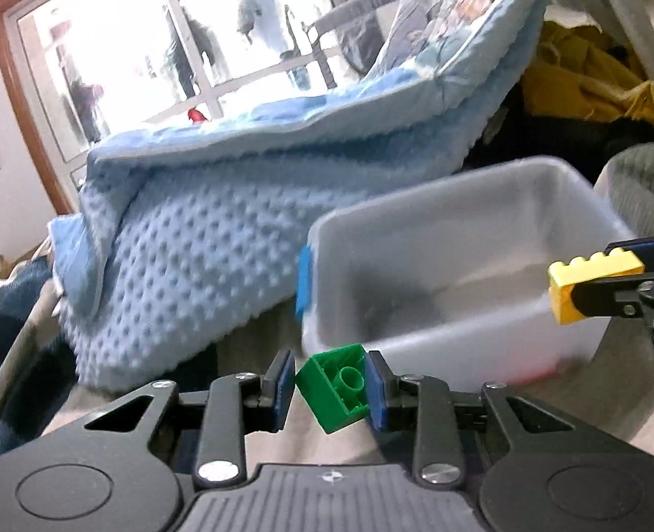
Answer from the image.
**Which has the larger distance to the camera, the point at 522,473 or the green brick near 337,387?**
the green brick near 337,387

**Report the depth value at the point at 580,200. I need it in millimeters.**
289 mm

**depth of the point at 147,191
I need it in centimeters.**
41.6 cm

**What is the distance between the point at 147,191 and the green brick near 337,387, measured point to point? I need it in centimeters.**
38.1 cm

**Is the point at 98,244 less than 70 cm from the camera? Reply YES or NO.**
YES

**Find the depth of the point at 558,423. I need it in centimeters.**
7.1 cm

